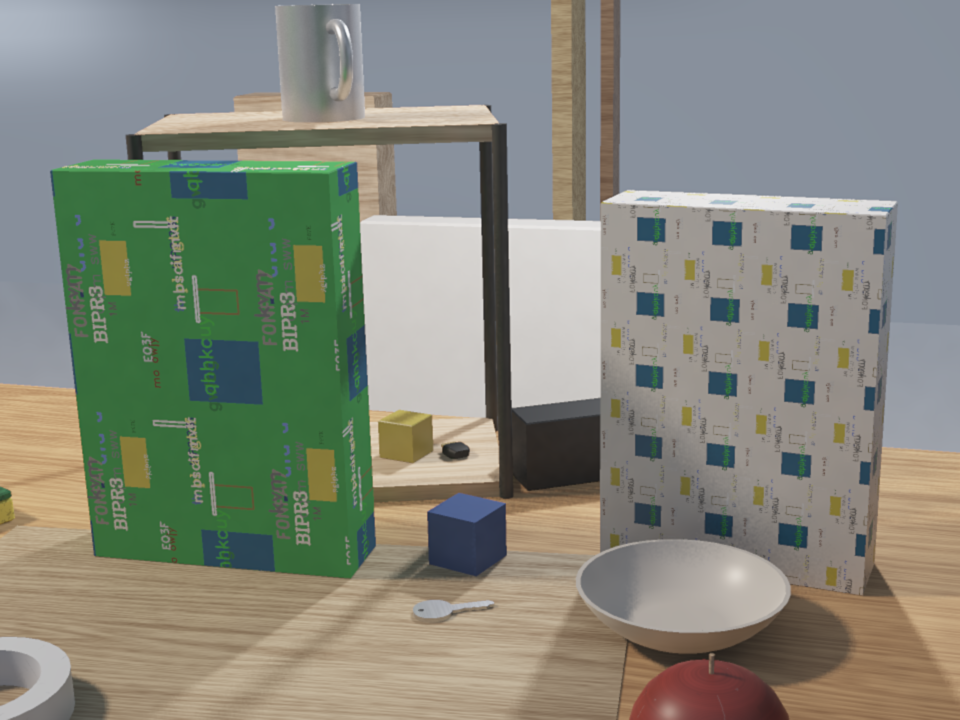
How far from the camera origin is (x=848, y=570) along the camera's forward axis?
884mm

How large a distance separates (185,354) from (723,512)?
0.393 metres

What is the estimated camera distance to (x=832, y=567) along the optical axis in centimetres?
88.8

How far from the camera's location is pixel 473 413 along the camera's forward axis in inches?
88.12

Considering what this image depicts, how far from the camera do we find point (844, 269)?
83.2 centimetres

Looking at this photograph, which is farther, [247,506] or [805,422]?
[247,506]

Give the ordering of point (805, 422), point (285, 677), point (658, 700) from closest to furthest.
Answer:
point (658, 700)
point (285, 677)
point (805, 422)

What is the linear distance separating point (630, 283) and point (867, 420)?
182 mm

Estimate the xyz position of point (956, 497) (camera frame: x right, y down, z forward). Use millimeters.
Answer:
(386, 111, 1050)

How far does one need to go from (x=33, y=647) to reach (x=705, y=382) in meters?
0.467

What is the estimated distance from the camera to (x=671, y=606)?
0.866 metres

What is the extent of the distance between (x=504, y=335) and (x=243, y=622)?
12.23 inches

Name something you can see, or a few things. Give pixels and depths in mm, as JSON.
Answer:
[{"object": "mug", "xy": [320, 62], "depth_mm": 1022}, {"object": "plug", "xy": [455, 450], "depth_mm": 1120}]

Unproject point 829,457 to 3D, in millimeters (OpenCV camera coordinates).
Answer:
(234, 65, 869)

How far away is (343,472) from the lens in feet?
2.970

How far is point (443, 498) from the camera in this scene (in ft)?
3.518

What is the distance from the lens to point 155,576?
36.99 inches

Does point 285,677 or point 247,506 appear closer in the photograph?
point 285,677
